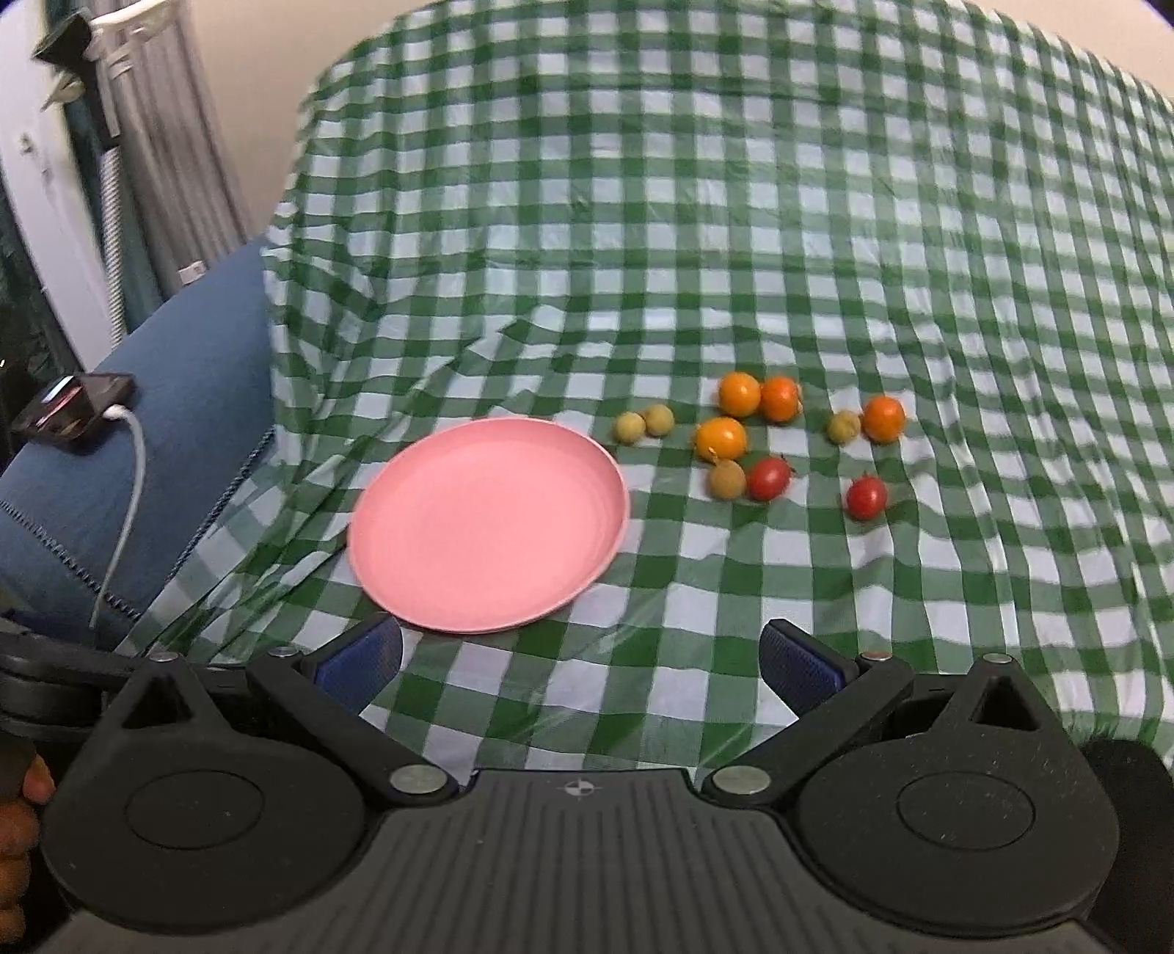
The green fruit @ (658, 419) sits 44.3 cm from the camera.
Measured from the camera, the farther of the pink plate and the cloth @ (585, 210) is the cloth.
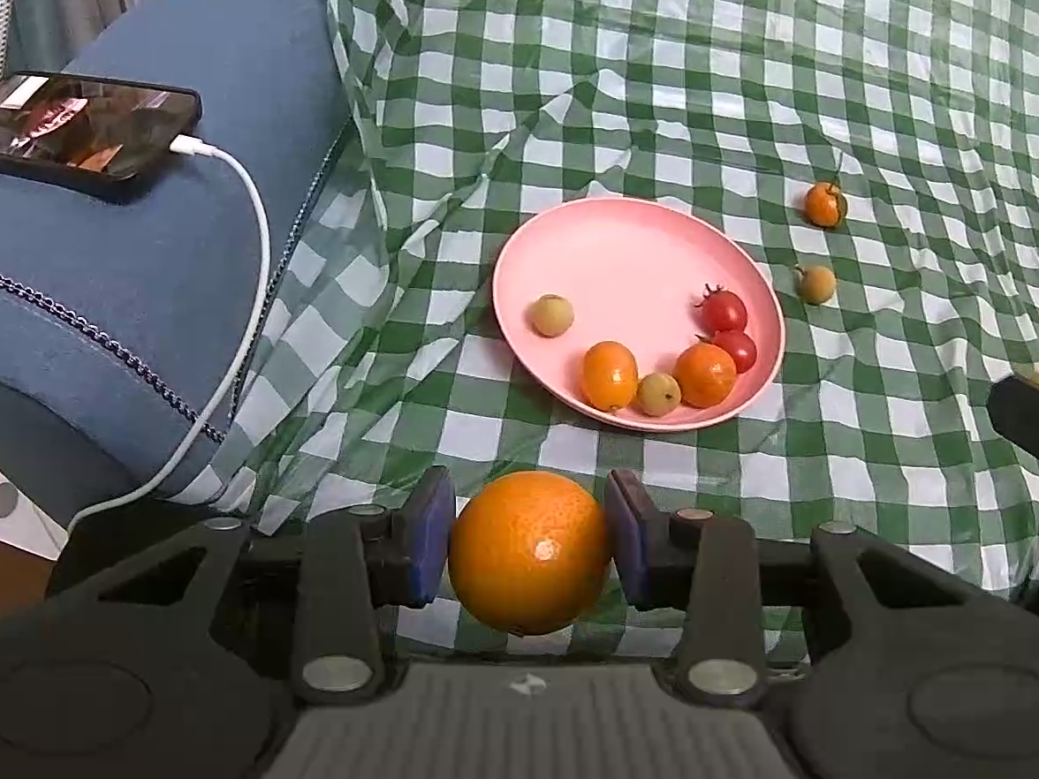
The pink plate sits 46.6 cm from the camera.
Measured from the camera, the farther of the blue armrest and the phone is the phone.
